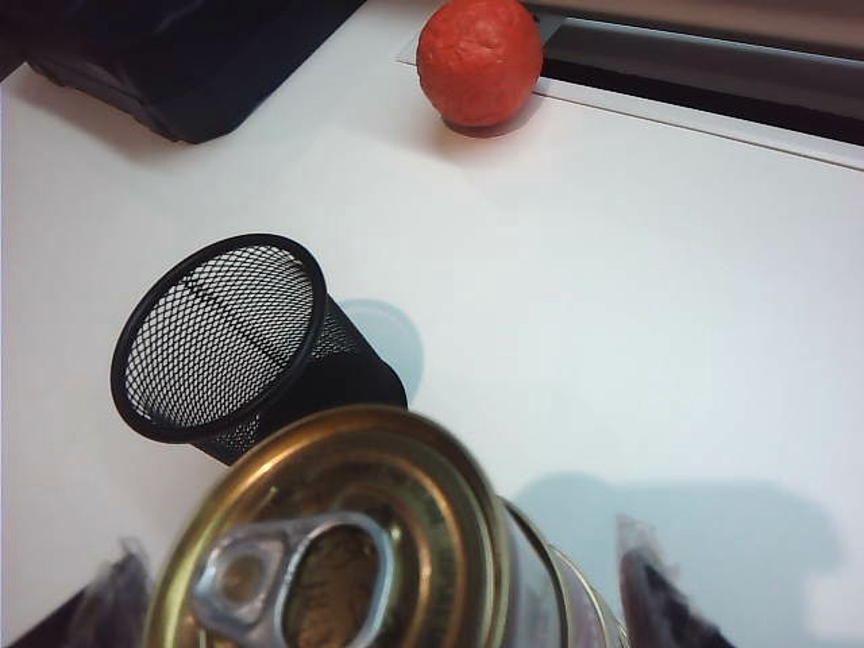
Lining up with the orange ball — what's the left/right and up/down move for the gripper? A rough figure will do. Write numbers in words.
three centimetres right; three centimetres up
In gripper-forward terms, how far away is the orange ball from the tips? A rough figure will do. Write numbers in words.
thirty centimetres
